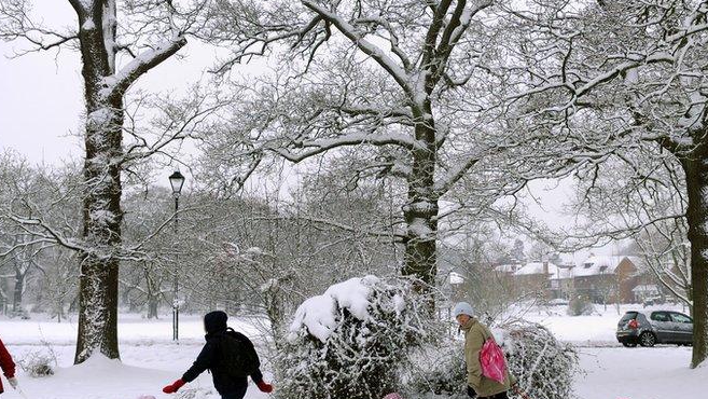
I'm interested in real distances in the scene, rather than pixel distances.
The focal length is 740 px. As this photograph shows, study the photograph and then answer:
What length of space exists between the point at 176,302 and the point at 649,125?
1672 centimetres

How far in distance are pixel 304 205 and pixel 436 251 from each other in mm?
3338

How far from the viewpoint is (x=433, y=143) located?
54.5 ft

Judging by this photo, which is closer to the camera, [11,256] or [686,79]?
[686,79]

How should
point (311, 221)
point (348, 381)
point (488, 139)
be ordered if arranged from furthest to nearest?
point (311, 221) → point (488, 139) → point (348, 381)

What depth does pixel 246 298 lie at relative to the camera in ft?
51.1

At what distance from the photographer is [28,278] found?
75.1 meters

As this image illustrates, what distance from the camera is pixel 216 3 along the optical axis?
1772cm

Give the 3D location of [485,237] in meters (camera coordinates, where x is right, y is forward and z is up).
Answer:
(3.46, 19.28, -1.01)

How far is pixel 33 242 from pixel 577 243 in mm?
12549

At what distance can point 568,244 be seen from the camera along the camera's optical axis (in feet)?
58.7

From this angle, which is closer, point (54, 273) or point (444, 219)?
point (444, 219)

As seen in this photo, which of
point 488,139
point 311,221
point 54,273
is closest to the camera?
point 488,139

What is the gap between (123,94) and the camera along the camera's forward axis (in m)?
17.1

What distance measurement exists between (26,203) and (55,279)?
41.1 meters

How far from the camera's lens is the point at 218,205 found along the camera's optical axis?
57.2 feet

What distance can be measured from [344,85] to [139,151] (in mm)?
4778

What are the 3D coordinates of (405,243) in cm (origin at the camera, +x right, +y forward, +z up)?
(116, 1640, -97)

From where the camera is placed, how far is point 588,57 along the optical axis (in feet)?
40.2

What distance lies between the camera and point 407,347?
1053 cm

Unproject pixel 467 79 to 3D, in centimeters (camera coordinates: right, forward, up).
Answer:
(259, 1684, 275)

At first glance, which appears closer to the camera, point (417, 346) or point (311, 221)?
point (417, 346)

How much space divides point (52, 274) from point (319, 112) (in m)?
49.8
